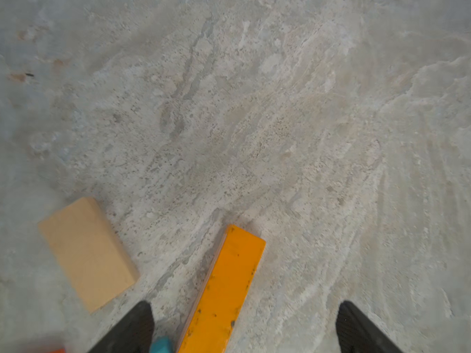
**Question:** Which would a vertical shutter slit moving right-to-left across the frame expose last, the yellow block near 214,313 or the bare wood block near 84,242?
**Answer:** The bare wood block

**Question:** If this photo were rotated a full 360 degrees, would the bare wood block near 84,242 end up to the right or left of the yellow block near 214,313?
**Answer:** Left

